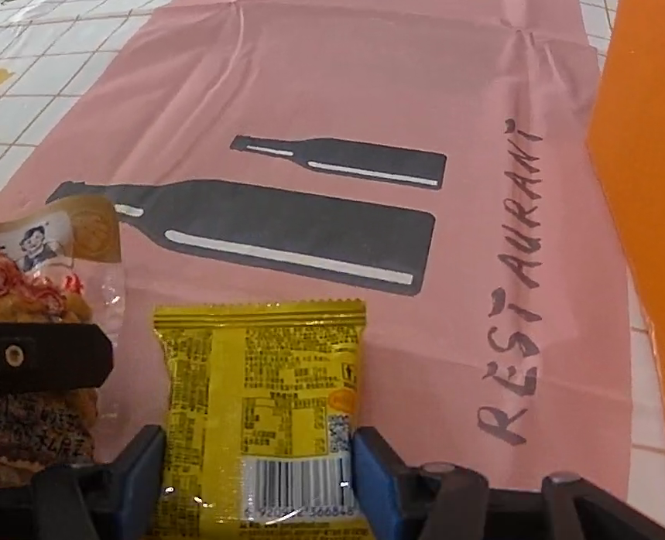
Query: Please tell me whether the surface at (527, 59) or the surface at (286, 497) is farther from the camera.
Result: The surface at (527, 59) is farther.
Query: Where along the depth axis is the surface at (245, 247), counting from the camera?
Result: Maybe 228 mm.
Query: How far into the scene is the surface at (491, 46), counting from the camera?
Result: 324 mm from the camera.
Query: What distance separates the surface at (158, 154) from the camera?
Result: That's 270 mm.
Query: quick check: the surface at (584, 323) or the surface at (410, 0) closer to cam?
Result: The surface at (584, 323) is the nearer one.
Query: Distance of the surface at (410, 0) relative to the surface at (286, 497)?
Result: It's about 343 mm.
